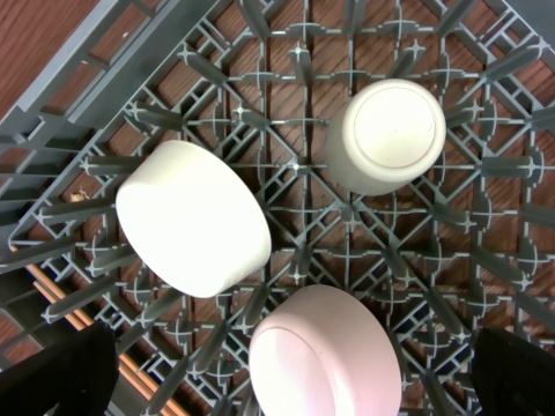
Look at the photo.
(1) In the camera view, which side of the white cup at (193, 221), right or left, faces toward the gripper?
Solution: Right
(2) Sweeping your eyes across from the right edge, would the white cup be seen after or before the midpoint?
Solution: After
